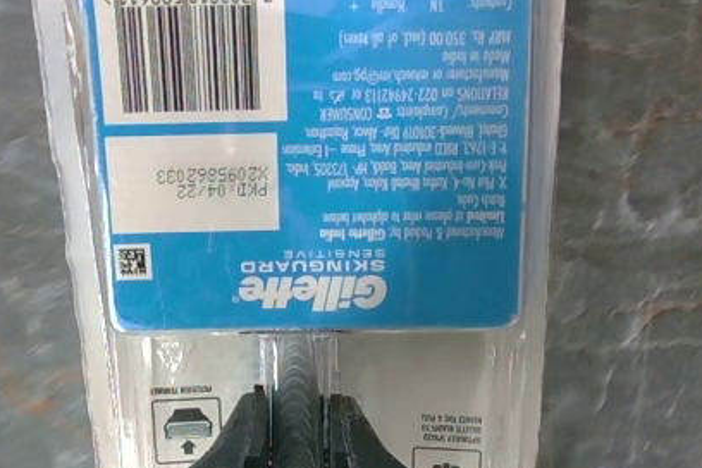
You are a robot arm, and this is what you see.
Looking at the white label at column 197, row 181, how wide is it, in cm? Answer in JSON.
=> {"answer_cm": 1.8}
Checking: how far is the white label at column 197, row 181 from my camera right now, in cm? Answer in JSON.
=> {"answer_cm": 12.7}
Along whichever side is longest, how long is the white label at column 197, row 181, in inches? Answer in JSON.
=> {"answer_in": 1.2}
